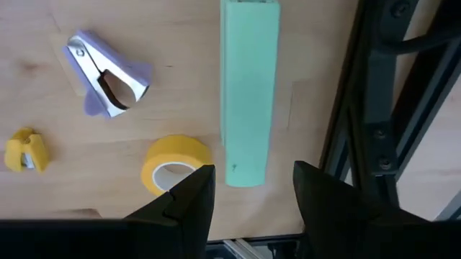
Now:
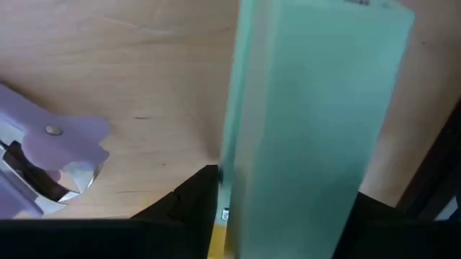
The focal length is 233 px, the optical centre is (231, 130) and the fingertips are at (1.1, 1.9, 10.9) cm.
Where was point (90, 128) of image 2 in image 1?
[144, 68]
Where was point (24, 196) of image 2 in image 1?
[103, 105]
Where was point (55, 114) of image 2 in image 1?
[125, 58]
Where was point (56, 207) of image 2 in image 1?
[118, 113]
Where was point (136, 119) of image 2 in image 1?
[167, 66]
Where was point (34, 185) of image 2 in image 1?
[111, 99]
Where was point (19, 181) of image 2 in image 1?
[103, 96]
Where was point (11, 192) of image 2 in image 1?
[97, 101]
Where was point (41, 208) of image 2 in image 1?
[109, 113]
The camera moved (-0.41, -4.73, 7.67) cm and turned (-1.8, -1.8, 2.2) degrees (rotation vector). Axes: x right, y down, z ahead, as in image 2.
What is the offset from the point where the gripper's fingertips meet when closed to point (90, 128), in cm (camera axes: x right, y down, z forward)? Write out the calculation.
Same point in image 1: (144, 68)
Lens distortion: small
Corrected for the turn = (144, 68) rotated by (1.8, 1.8, -2.2) degrees = (149, 64)
Shift in y = 64 − 128 = -64 px
Pixels from centre = 64 − 130 = -66 px
Depth = (focal length × move down − pixels from centre × move ahead) / shift = (233 × (-4.73) − (-66) × 7.67) / (-64) = (-1102.09 − (-506.22)) / (-64) = -595.87 / (-64) = 9.3 cm
Right of the camera = (x − centre x) × depth / focal length = (90 − 231) × 9.3 / 233 = -5.6 cm
Down from the camera = (y − centre y) × depth / focal length = (128 − 130) × 9.3 / 233 = -0.1 cm
From the fingertips = (right, down, depth) − fingertips = (-5.6, -0.1, 9.3) − (1.1, 1.9, 10.9) = (-6.7, -2.0, -1.6) cm
Is that point where the fingertips would close? no
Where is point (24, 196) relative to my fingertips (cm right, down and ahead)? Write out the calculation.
Same point in image 1: (103, 105)
Lens distortion: small
Corrected for the turn = (103, 105) rotated by (1.8, 1.8, -2.2) degrees = (111, 103)
Shift in y = 103 − 196 = -93 px
Pixels from centre = 103 − 130 = -27 px
Depth = (focal length × move down − pixels from centre × move ahead) / shift = (233 × (-4.73) − (-27) × 7.67) / (-93) = (-1102.09 − (-207.09)) / (-93) = -895 / (-93) = 9.6 cm
Right of the camera = (x − centre x) × depth / focal length = (24 − 231) × 9.6 / 233 = -8.5 cm
Down from the camera = (y − centre y) × depth / focal length = (196 − 130) × 9.6 / 233 = 2.7 cm
From the fingertips = (right, down, depth) − fingertips = (-8.5, 2.7, 9.6) − (1.1, 1.9, 10.9) = (-9.6, 0.8, -1.3) cm
Is that point where the fingertips would close? no
